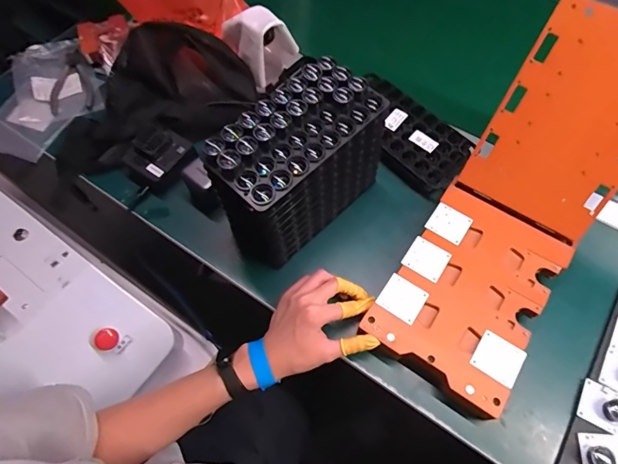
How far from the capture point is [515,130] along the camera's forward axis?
481 millimetres

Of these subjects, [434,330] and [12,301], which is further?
[12,301]

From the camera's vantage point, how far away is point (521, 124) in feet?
1.56

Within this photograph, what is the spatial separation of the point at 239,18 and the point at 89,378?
54.0 centimetres

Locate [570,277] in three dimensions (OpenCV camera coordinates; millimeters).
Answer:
(329, 57, 500)

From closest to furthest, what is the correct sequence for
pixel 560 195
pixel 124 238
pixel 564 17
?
pixel 564 17, pixel 560 195, pixel 124 238

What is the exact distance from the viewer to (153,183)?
0.57 m

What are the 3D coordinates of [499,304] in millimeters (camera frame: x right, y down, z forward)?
(221, 84, 463)

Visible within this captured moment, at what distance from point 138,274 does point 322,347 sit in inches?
21.50

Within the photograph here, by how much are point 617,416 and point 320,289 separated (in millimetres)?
342

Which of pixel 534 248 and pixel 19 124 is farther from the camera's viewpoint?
pixel 19 124

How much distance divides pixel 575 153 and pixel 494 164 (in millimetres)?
87

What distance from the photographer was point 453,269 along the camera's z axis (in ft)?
1.59

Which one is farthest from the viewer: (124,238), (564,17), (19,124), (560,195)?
(124,238)

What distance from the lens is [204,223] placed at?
1.836 ft

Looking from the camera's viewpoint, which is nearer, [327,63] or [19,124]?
[327,63]

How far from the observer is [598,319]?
0.47 m

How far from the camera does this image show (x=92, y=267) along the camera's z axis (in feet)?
1.82

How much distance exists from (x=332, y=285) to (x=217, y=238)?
0.18m

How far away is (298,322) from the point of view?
17.73 inches

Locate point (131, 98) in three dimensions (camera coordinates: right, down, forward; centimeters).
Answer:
(-25.9, -19.5, 60.6)

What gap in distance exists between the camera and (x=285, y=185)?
413 mm

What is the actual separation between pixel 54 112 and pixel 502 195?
0.66 meters
